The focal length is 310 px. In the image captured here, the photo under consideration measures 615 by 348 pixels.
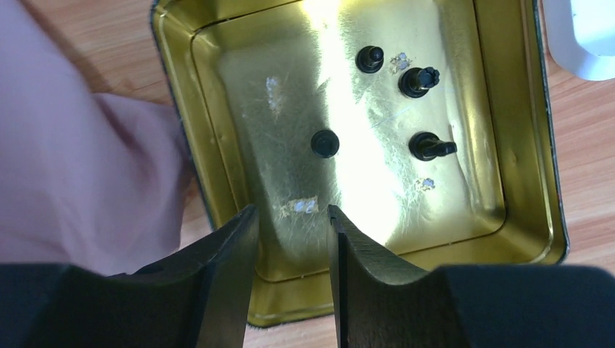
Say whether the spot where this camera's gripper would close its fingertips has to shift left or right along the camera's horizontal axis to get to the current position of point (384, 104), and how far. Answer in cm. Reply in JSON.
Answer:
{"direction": "right", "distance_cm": 5.4}

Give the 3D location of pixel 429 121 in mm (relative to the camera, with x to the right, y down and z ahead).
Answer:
(77, -31, 191)

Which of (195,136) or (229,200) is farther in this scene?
(229,200)

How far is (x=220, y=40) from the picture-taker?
0.187 meters

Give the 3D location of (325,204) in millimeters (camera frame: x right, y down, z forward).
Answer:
(13, 21, 202)

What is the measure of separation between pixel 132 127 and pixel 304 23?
0.116m

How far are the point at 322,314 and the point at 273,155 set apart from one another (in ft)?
0.316

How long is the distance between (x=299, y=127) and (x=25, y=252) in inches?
6.15

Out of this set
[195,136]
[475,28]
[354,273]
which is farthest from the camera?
[475,28]

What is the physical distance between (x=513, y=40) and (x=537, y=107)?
0.117 feet

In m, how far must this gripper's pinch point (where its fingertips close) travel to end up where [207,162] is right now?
0.053

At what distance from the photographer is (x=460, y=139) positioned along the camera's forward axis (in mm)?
192

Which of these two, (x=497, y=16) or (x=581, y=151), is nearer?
(x=497, y=16)

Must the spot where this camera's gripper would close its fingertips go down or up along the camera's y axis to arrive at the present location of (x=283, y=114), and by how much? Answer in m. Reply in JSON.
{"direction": "up", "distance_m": 0.055}

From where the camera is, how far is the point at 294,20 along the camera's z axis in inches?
7.25

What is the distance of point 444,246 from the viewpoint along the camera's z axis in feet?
0.667

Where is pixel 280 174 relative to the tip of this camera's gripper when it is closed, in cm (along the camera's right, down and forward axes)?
(-1.0, -1.8, 5.0)

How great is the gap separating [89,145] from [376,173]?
0.160m

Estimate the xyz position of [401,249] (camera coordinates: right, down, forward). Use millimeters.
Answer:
(64, 51, 205)

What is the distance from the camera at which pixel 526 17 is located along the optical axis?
13.9 cm

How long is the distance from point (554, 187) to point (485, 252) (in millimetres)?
62

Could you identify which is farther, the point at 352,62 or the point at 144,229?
the point at 352,62

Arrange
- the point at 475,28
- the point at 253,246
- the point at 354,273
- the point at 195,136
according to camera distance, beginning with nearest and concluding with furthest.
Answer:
1. the point at 354,273
2. the point at 253,246
3. the point at 195,136
4. the point at 475,28

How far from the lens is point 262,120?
19.4 centimetres

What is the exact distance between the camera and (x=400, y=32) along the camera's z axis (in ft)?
0.601

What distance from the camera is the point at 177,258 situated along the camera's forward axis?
0.273 ft

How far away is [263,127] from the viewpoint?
0.195 m
